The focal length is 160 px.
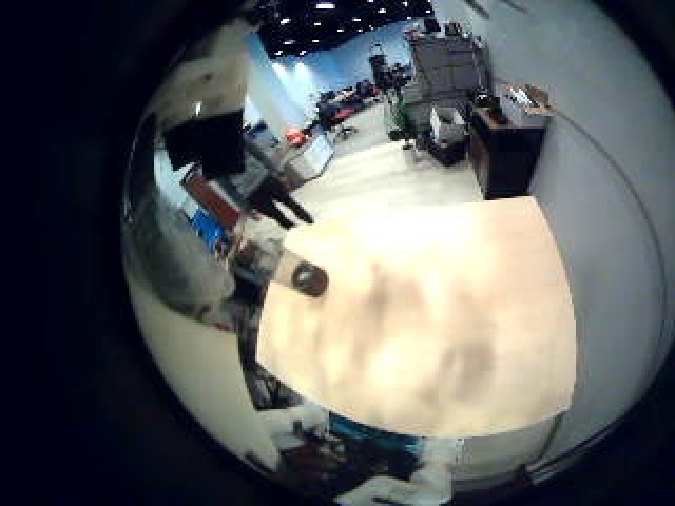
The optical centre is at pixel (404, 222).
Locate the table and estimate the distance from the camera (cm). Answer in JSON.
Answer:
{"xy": [433, 317], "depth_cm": 39.2}

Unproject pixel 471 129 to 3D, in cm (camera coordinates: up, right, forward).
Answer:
(91.7, 65.5, 134.2)

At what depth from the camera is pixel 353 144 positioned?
2.945 m

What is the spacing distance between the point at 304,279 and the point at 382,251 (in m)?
0.280

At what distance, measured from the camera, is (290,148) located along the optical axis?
8.091ft

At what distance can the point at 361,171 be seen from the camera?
2.217 m

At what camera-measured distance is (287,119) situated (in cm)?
245.2

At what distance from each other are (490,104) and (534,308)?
1.582 metres

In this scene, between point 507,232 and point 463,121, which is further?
point 463,121

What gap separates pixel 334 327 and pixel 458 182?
1634mm

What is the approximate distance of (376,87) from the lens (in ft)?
14.902

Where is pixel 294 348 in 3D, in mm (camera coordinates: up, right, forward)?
(-475, -417, 408)

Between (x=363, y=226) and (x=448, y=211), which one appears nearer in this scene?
(x=448, y=211)

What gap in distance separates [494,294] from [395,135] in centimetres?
175.4

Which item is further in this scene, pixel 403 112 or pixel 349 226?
pixel 403 112

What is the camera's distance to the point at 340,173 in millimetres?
2363

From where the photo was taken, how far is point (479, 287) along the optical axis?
401 millimetres

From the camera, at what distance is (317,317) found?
46.8cm
